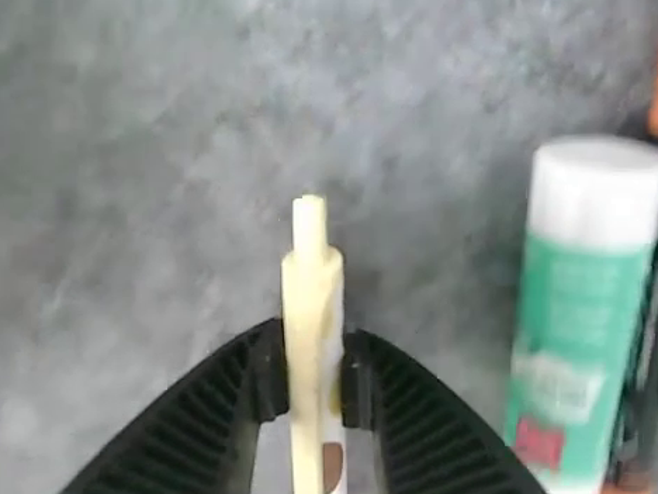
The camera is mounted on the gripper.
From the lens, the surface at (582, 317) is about 10 centimetres away.
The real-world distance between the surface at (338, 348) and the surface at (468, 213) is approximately 3 centimetres.
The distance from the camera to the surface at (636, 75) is 10 centimetres.
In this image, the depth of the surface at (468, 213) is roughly 11 centimetres.
